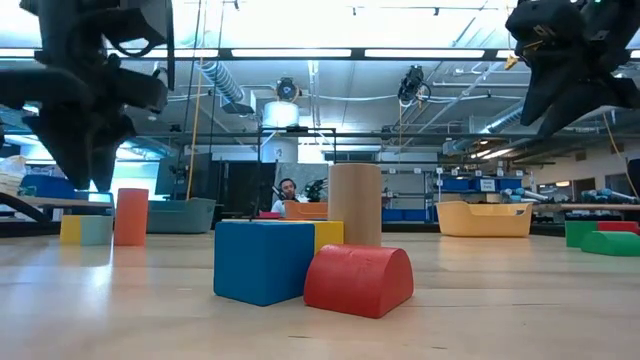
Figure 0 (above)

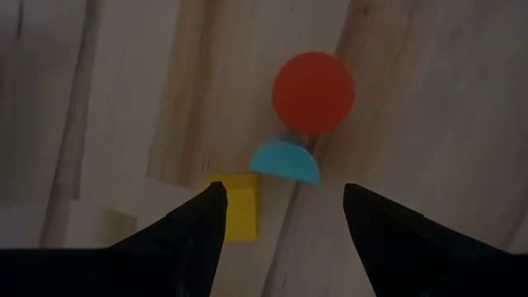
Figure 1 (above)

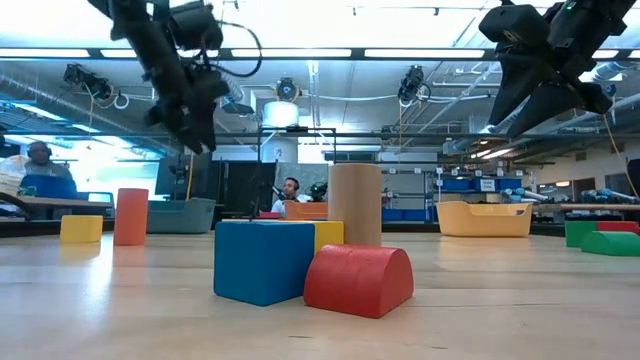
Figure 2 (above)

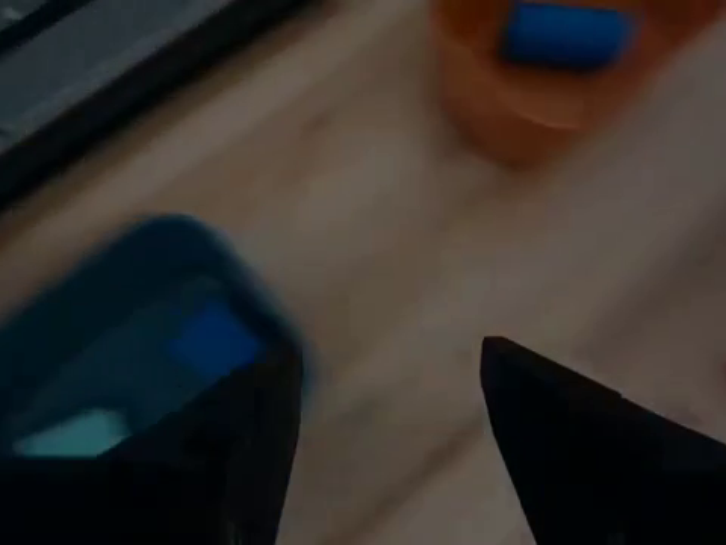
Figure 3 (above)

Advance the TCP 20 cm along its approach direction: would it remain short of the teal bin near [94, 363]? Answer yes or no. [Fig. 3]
No.
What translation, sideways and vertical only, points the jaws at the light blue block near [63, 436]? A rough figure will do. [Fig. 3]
15 cm to the left, 10 cm down.
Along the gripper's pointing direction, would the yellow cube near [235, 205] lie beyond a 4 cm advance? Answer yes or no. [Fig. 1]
No.
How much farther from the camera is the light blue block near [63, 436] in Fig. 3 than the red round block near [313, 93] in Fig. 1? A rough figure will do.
13 cm.
